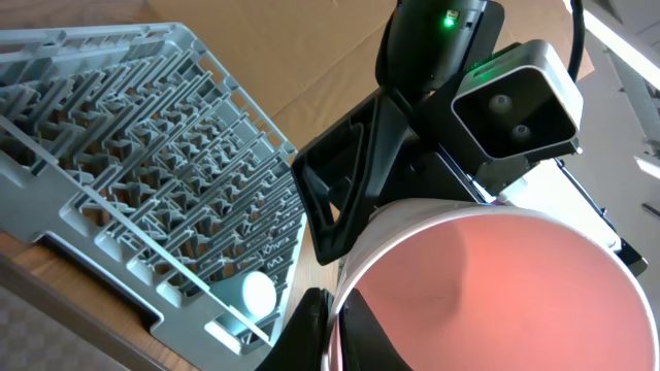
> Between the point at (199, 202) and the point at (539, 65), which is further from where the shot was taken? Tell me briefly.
The more distant is the point at (199, 202).
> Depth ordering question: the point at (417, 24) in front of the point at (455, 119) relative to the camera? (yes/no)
no
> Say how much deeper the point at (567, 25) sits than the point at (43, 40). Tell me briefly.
Estimated 41.5 cm.
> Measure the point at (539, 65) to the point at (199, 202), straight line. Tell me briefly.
Close to 51.4 cm.
